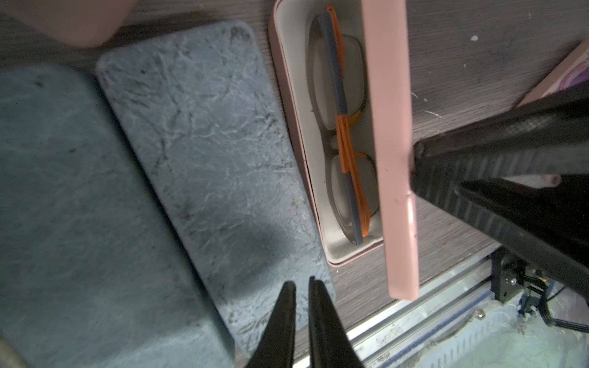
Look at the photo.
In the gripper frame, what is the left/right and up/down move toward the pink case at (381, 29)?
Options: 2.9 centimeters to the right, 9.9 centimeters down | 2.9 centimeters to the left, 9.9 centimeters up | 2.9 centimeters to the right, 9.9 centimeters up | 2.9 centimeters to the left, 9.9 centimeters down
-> 2.9 centimeters to the right, 9.9 centimeters up
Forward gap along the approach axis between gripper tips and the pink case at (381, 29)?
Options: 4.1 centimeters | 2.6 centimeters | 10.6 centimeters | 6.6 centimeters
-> 2.6 centimeters
